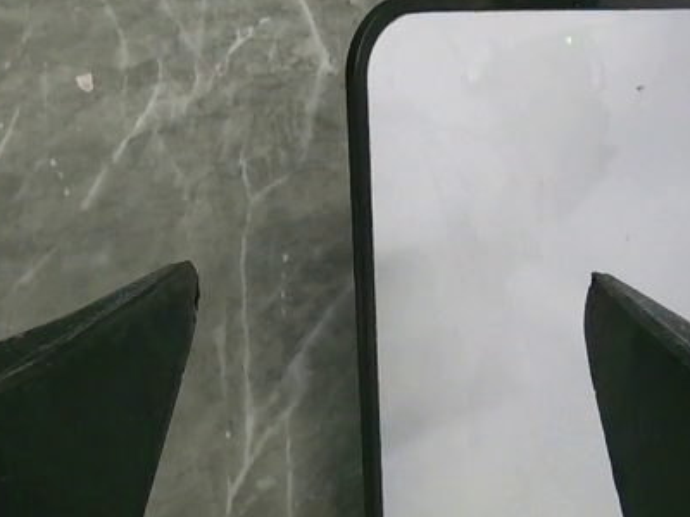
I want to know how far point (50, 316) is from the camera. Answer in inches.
The camera is 12.3 in from point (50, 316).
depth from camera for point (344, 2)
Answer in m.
I'd estimate 0.450 m.
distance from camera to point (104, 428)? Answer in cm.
Approximately 11.2 cm.
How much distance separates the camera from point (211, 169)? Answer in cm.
I'd estimate 36.8 cm.
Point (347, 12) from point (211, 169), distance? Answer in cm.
About 16.1 cm apart.
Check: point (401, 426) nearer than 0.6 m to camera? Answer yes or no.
yes
